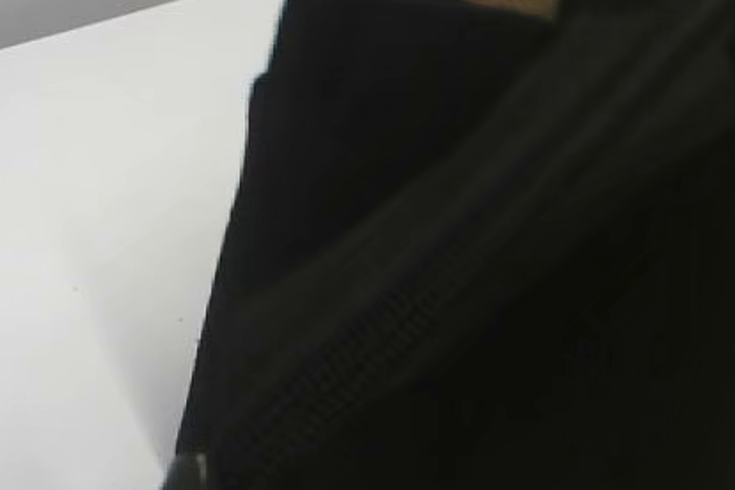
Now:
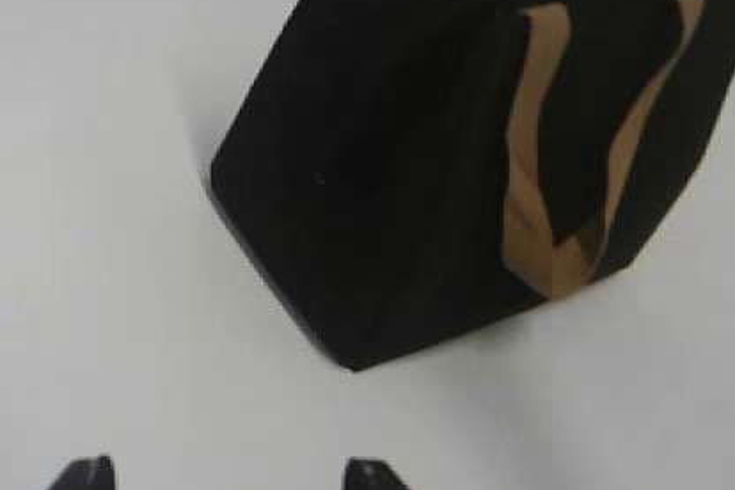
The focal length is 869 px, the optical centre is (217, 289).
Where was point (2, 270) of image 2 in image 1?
out of view
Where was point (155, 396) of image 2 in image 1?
out of view
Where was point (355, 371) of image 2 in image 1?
out of view
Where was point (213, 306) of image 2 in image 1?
out of view
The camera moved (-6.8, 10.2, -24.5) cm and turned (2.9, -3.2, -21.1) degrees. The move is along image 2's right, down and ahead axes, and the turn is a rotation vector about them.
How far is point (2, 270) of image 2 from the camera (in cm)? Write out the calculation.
Match in image 1: out of view, so can't triangulate
Depth ≈ 45.0 cm
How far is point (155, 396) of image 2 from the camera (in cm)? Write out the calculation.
Match in image 1: out of view, so can't triangulate
Depth ≈ 42.3 cm
